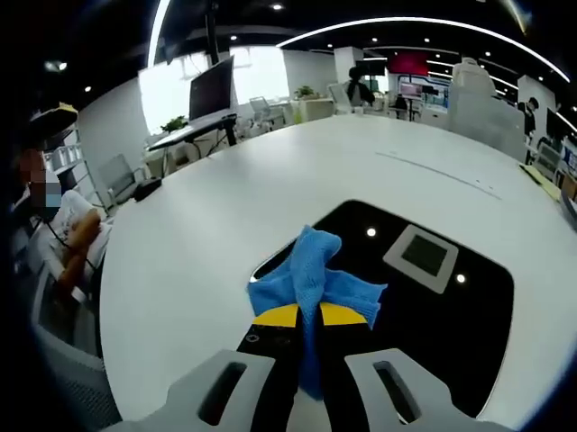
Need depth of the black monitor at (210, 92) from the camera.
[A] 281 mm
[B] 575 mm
B
